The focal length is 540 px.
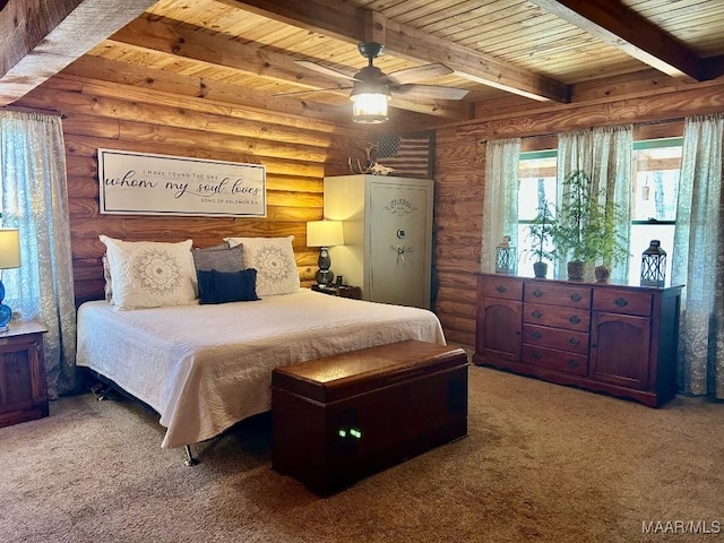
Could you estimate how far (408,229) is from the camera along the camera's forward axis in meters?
5.39

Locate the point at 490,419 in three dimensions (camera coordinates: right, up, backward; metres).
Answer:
(0.81, -0.94, -3.42)

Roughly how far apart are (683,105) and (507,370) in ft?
7.90

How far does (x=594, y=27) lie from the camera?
2.71 metres

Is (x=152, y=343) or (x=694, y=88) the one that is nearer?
(x=152, y=343)

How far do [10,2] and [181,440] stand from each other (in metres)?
2.09

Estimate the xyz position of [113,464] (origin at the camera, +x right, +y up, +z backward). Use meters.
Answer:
(-1.27, -0.99, -2.76)

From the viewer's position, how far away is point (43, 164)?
3648 mm

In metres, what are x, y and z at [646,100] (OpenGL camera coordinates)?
(2.18, 1.31, -4.13)

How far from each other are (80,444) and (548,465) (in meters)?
2.53

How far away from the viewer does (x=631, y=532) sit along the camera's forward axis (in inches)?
86.0

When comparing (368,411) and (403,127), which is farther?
(403,127)

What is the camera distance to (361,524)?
87.7 inches

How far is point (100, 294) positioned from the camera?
404cm

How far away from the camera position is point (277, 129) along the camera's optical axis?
497 centimetres

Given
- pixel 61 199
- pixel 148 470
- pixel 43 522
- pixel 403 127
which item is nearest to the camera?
pixel 43 522

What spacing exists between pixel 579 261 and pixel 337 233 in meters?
2.14

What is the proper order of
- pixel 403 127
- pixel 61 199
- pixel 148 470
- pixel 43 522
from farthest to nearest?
pixel 403 127 → pixel 61 199 → pixel 148 470 → pixel 43 522

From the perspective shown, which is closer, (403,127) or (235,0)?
(235,0)

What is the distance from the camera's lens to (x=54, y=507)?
235cm

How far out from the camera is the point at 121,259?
12.1 ft

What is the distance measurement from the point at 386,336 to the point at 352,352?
338mm

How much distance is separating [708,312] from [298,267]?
3.40 metres
